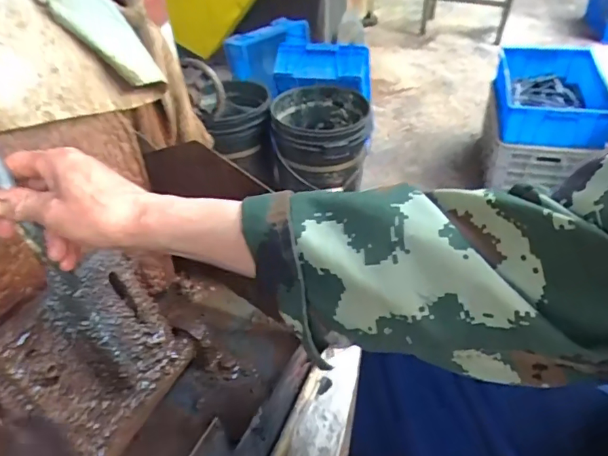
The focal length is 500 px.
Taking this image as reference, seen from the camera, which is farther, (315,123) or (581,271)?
(315,123)

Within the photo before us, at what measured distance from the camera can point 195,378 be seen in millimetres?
608

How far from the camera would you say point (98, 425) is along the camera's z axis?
0.49 m

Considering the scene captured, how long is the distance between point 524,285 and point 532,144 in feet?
5.41

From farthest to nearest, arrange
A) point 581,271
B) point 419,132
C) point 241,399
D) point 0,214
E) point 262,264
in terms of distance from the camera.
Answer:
point 419,132 > point 241,399 > point 0,214 > point 262,264 > point 581,271

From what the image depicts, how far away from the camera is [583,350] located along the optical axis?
263mm

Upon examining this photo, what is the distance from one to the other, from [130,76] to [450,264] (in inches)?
17.19

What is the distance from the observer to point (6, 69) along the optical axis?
46.1cm

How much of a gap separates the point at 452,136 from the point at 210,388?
2124 millimetres

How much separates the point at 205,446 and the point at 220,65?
7.867 feet

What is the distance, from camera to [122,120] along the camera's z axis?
0.58m

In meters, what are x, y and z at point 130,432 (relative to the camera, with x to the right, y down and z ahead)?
(-0.185, 0.218, 0.522)

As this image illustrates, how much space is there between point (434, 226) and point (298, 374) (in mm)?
282

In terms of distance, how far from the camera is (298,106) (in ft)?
6.08

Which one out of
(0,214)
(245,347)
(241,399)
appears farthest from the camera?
(245,347)

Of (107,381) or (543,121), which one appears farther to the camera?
(543,121)

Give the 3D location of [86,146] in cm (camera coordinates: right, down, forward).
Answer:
(-24.0, -9.0, 53.9)

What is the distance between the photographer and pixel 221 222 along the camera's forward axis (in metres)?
0.34

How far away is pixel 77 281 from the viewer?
0.47 meters

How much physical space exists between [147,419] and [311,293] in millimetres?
332

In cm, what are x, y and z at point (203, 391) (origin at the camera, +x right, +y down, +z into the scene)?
(-12.0, 19.7, 59.2)

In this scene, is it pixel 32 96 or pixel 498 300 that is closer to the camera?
pixel 498 300

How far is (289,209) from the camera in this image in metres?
0.33
